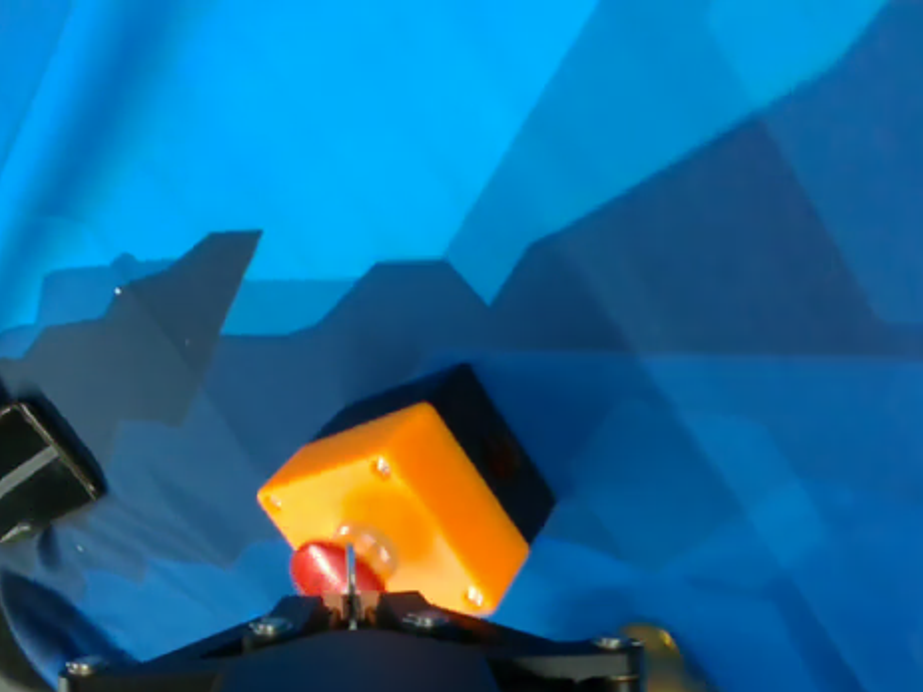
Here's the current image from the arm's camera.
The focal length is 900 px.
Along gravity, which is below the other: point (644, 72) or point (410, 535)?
Point (644, 72) is lower.
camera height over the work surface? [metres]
The camera is at 0.261m.
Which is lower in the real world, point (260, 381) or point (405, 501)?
Point (260, 381) is lower.
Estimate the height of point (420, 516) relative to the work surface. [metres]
Its height is 0.064m.
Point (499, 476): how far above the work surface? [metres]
It's 0.021m up.
